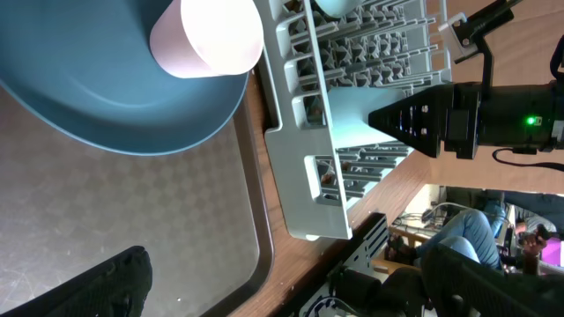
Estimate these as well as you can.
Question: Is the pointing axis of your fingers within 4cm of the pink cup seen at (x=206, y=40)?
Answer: Nope

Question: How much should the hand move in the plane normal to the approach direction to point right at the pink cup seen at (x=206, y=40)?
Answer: 5.7cm to the left, 5.8cm up

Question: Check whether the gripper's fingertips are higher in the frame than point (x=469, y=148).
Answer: Nope

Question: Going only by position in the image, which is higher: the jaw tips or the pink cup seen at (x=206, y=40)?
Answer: The pink cup seen at (x=206, y=40)

